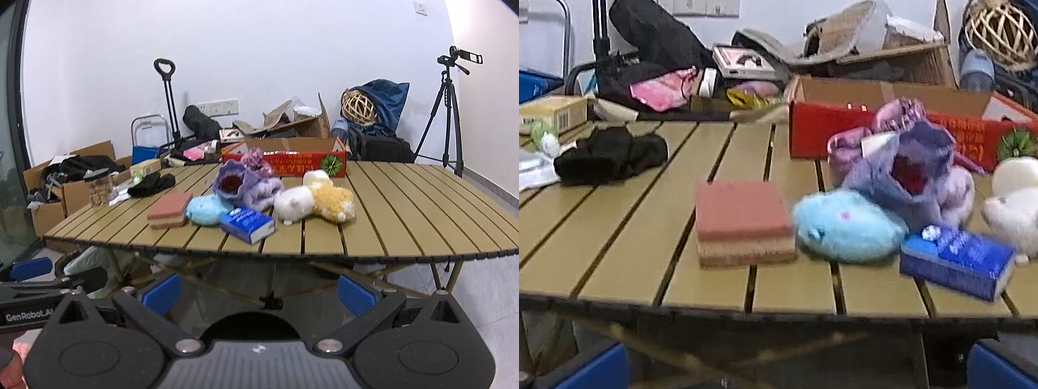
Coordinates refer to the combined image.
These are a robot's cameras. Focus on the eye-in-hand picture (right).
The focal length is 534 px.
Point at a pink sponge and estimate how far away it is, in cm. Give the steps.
Location: (743, 222)
Edge pixels: (695, 225), (791, 219)
Size in pixels = sqrt((791 - 695)**2 + (225 - 219)**2) = 96 px
Real size ~ 7.1 cm
Distance = focal length * real size / size in pixels = 534 * 7.1 / 96 = 39.5 cm
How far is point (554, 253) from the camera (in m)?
0.390
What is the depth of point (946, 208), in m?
0.463
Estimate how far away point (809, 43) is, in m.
1.152
